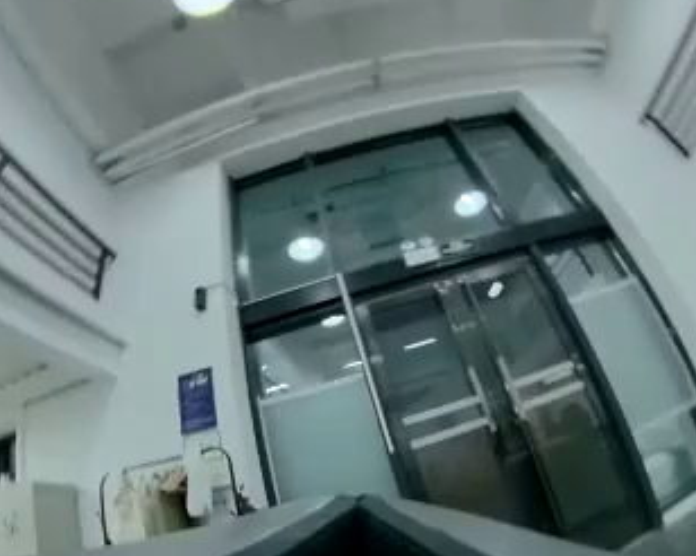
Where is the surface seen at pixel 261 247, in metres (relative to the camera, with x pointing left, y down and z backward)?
(0.851, -0.309, -3.331)

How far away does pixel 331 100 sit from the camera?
144.36 inches

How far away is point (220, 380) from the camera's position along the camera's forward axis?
226.4 centimetres

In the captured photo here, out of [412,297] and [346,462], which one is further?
[412,297]

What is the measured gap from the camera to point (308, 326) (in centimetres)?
277.6

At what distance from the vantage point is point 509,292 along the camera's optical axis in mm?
2612

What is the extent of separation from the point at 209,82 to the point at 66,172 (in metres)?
1.85

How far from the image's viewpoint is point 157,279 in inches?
112.55

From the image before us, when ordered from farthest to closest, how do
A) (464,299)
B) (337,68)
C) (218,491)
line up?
(337,68), (464,299), (218,491)

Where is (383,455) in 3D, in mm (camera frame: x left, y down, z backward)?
(-242, 1223, -2146)

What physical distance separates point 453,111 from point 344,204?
1749 millimetres

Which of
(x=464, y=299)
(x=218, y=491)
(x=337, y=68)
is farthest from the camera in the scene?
(x=337, y=68)

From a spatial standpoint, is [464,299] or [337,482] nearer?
[337,482]

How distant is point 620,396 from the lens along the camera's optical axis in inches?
80.78

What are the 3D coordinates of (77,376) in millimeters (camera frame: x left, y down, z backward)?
(2303, 755, -2388)

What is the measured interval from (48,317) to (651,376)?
4.50m

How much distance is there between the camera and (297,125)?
12.098ft

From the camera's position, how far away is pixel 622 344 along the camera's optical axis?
7.383 ft

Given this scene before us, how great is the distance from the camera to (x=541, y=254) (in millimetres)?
2723

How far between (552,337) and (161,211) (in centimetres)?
381.6

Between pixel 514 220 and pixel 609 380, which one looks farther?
pixel 514 220

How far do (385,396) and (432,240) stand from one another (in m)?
1.36

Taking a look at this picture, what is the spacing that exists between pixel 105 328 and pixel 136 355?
333mm
